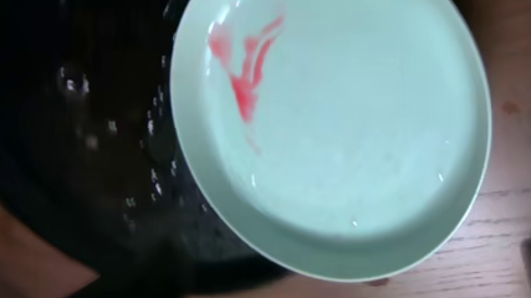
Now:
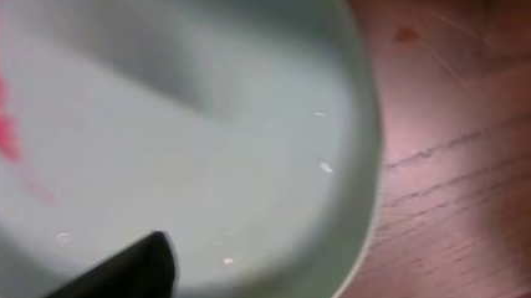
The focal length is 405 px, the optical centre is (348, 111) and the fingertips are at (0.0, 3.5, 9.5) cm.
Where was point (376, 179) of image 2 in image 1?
[474, 192]
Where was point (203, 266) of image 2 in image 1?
[337, 222]
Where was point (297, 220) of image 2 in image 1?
[409, 207]
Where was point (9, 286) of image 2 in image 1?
[217, 200]
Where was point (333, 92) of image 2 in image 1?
[459, 132]
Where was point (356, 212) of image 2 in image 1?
[452, 209]
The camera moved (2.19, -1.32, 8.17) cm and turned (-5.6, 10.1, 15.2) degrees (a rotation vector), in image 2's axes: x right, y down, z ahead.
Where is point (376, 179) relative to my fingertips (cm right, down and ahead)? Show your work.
Match in image 1: (474, 192)
Lens distortion: small
With the camera's turn undone = (474, 192) rotated by (5.6, -10.1, -15.2) degrees = (409, 125)
Shift in y = 125 − 179 = -54 px
Pixels from centre = 125 − 111 = 14 px
Depth = (focal length × move down − pixels from centre × move ahead) / shift = (405 × (-1.32) − 14 × 8.17) / (-54) = (-534.6 − 114.38) / (-54) = -648.98 / (-54) = 12.0 cm
Right of the camera = (x − centre x) × depth / focal length = (376 − 348) × 12.0 / 405 = 0.8 cm
Down from the camera = (y − centre y) × depth / focal length = (179 − 111) × 12.0 / 405 = 2.0 cm
From the fingertips = (right, down, depth) − fingertips = (0.8, 2.0, 12.0) − (0.0, 3.5, 9.5) = (0.8, -1.5, 2.5) cm
If I closed now, would that point be between the fingertips? no
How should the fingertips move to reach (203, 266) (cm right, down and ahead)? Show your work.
Match in image 1: (337, 222)
Lens distortion: small
With the camera's turn undone = (337, 222) rotated by (5.6, -10.1, -15.2) degrees = (291, 190)
Shift in x = 291 − 203 = 88 px
Pixels from centre = 291 − 348 = -57 px
Depth = (focal length × move right − pixels from centre × move ahead) / shift = (405 × 2.19 − (-57) × 8.17) / 88 = (886.95 − (-465.69)) / 88 = 1352.64 / 88 = 15.4 cm
Right of the camera = (x − centre x) × depth / focal length = (203 − 348) × 15.4 / 405 = -5.5 cm
Down from the camera = (y − centre y) × depth / focal length = (266 − 111) × 15.4 / 405 = 5.9 cm
From the fingertips = (right, down, depth) − fingertips = (-5.5, 5.9, 15.4) − (0.0, 3.5, 9.5) = (-5.5, 2.4, 5.9) cm
If I closed now, would that point be between the fingertips? no
